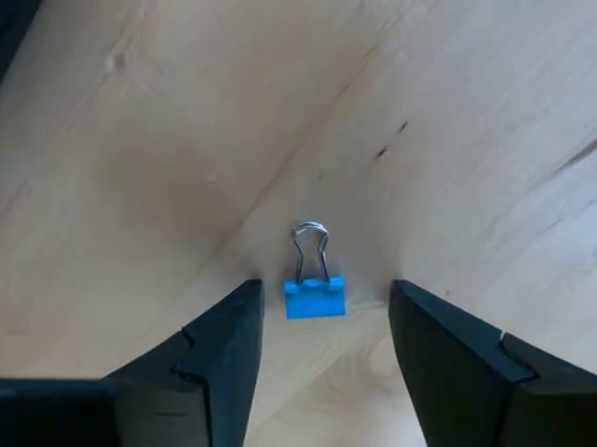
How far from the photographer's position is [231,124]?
0.293ft

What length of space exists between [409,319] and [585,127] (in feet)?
0.20

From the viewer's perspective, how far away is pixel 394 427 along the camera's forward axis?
0.13 m

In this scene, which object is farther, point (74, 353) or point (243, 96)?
point (74, 353)

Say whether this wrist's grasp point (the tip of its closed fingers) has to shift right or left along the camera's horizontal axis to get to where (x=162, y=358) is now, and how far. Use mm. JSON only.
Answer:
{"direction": "left", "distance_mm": 26}

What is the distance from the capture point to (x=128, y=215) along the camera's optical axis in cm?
9.6

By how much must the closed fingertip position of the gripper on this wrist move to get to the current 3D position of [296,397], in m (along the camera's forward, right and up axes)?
(0.012, -0.005, -0.033)

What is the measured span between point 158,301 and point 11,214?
0.136 feet

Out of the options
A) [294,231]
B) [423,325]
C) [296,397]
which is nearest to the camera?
[423,325]

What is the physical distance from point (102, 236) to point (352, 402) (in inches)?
3.45

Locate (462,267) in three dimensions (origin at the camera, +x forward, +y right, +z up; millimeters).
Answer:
(107, 43, -12)

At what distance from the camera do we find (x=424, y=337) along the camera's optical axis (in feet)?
0.26

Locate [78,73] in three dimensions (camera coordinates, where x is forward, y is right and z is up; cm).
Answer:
(8.3, -4.7, 3.2)

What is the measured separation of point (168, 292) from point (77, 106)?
0.164 feet

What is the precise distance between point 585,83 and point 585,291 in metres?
0.06

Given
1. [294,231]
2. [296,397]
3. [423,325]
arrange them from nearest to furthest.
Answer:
[423,325] → [294,231] → [296,397]

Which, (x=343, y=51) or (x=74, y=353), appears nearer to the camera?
(x=343, y=51)

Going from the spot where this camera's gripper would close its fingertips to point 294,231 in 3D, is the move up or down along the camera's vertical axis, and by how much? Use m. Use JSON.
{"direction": "up", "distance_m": 0.018}

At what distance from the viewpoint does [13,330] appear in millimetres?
107

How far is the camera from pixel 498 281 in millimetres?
109

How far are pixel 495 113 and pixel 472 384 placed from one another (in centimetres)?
6.0

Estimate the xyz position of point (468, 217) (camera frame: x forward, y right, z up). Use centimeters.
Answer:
(10.2, 4.2, 0.1)

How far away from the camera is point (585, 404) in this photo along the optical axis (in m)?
0.04

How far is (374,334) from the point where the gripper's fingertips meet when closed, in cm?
2.1

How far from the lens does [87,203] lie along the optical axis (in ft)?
0.31

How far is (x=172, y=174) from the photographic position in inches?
3.66

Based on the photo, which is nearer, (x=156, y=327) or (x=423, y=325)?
(x=423, y=325)
